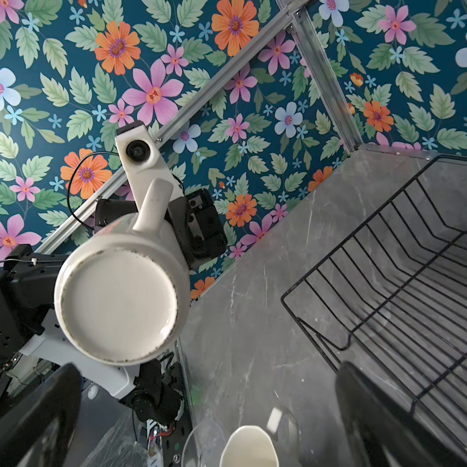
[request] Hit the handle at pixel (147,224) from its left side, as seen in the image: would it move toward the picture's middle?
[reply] Yes.
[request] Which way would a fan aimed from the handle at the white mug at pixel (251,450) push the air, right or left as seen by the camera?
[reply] Right.
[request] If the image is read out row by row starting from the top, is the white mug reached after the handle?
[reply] Yes.
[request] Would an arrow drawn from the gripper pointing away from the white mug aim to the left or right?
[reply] Left.
